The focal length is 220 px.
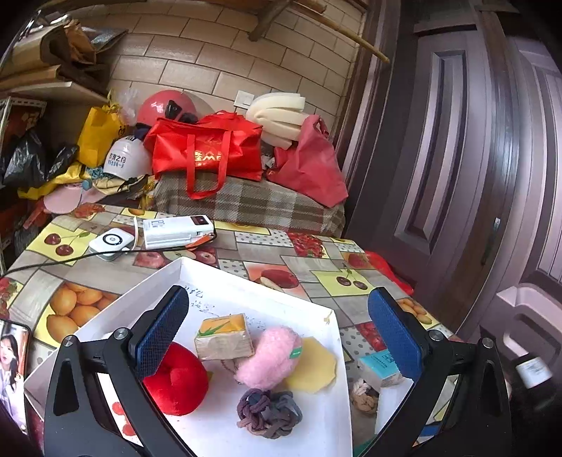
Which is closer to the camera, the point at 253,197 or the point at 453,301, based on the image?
the point at 453,301

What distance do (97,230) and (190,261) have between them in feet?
0.802

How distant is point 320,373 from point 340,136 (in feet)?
3.357

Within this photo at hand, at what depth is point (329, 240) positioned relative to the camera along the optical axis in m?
0.688

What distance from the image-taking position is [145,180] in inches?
25.94

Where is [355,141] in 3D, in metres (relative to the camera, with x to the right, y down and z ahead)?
(0.354, -0.405, 0.892)

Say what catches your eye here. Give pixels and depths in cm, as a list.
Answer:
- plush apple (178, 383): 11.9 cm
- tissue pack (224, 335): 16.7 cm
- table (267, 256): 50.8 cm
- fuzzy ball (269, 354): 16.6 cm
- flat sponge (312, 365): 19.4 cm
- power bank (176, 230): 39.1 cm

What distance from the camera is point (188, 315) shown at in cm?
24.8

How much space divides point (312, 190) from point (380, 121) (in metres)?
0.458

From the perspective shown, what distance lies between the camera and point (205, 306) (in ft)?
0.912

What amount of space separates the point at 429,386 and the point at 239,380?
175mm

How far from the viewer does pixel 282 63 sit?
0.879 m

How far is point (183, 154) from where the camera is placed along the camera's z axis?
587 millimetres

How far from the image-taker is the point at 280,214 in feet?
2.565

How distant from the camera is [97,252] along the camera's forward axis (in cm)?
26.4

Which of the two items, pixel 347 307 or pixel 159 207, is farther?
pixel 159 207

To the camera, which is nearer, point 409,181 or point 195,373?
point 195,373

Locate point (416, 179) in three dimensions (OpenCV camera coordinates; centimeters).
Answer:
(60.2, -21.9, 78.8)
